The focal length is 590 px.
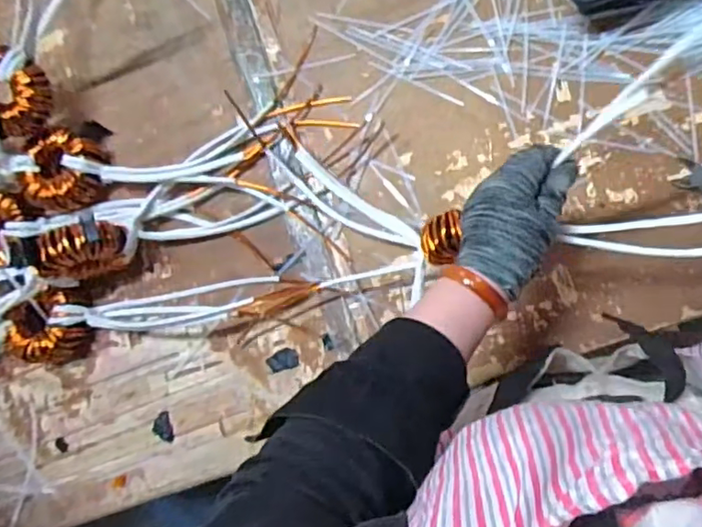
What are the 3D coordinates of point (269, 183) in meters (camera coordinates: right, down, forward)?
(-0.084, -0.087, 0.673)

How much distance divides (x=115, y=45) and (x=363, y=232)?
15.13 inches

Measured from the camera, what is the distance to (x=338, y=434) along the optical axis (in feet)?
1.217

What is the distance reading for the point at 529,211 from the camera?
17.02 inches

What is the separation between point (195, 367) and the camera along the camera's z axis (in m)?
0.707

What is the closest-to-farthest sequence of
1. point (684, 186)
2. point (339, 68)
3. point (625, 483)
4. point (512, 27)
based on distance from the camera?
point (625, 483)
point (684, 186)
point (512, 27)
point (339, 68)

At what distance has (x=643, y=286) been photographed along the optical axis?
0.558 m

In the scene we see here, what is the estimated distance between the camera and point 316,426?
0.373 m

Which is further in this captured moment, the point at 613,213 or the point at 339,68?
the point at 339,68

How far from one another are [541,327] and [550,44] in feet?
0.961

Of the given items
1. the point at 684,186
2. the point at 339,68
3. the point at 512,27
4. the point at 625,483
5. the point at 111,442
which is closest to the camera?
the point at 625,483

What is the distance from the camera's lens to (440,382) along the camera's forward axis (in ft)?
1.316

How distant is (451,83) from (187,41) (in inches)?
12.14

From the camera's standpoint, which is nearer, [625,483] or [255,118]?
[625,483]

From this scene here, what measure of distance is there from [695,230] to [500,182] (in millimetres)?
246

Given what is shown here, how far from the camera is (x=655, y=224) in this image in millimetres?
556

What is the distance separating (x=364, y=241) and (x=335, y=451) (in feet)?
1.038

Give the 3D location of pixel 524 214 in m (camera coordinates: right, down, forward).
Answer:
(0.131, -0.037, 0.432)

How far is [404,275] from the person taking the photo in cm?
63.7

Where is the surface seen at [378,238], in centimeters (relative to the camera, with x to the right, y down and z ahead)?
(3.2, -2.7, 64.2)

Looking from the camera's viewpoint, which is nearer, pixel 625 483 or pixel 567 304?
pixel 625 483

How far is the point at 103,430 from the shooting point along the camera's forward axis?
74.4 cm

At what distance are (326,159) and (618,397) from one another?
396 millimetres
